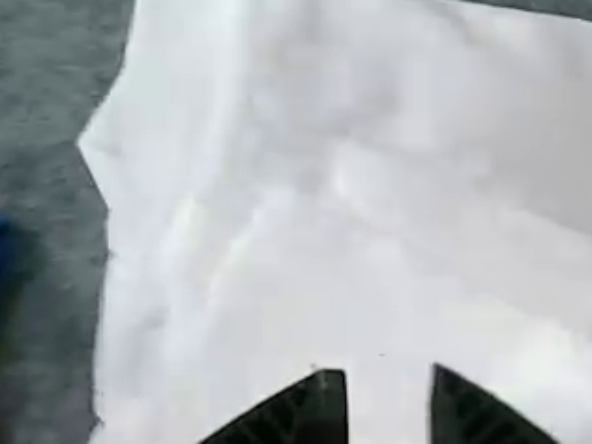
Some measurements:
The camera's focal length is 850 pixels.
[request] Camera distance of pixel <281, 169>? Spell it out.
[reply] twenty-one centimetres
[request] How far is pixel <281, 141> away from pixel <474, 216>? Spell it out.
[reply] five centimetres
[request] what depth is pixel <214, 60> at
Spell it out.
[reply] twenty-one centimetres
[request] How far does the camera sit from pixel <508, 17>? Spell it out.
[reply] twenty centimetres
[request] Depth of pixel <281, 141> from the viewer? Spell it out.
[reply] twenty-one centimetres
